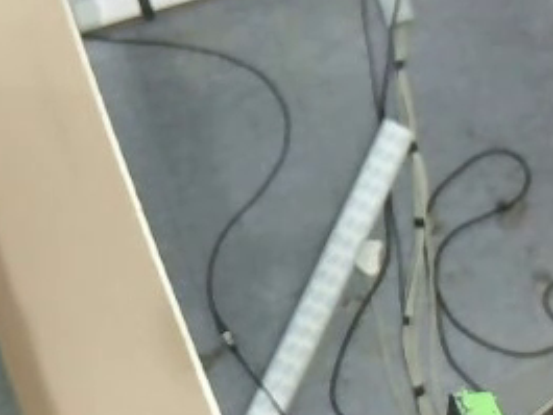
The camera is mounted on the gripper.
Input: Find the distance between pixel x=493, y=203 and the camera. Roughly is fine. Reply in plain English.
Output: Looks like 1.4 m.
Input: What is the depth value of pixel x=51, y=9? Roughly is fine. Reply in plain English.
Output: 0.5 m or so.
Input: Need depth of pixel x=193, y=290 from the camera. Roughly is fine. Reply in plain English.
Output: 1.3 m.
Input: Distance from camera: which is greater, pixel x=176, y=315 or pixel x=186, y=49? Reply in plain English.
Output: Looks like pixel x=186, y=49.
